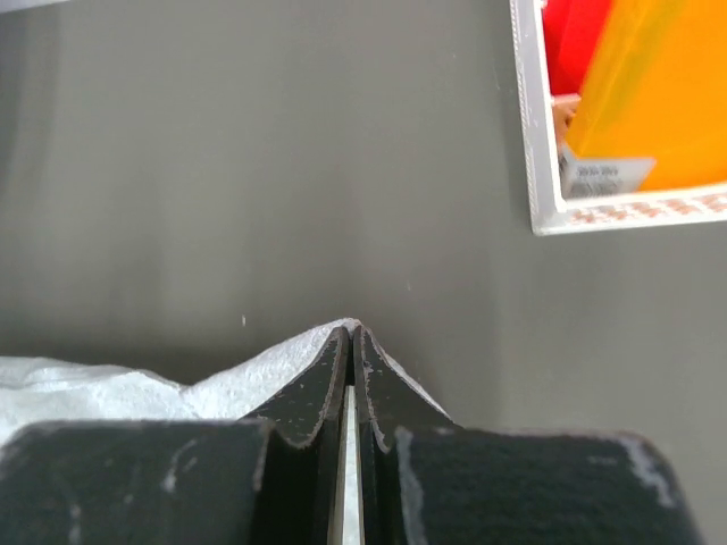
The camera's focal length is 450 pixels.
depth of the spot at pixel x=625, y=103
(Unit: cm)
Roughly 26.6 centimeters
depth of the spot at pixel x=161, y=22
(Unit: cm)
Roughly 49.9 centimeters
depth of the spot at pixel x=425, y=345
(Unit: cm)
Roughly 40.9 centimeters
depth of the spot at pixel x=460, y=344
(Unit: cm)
Roughly 40.5 centimeters
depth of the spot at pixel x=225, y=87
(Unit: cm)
Roughly 47.5 centimeters
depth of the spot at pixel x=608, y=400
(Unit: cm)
Roughly 37.9 centimeters
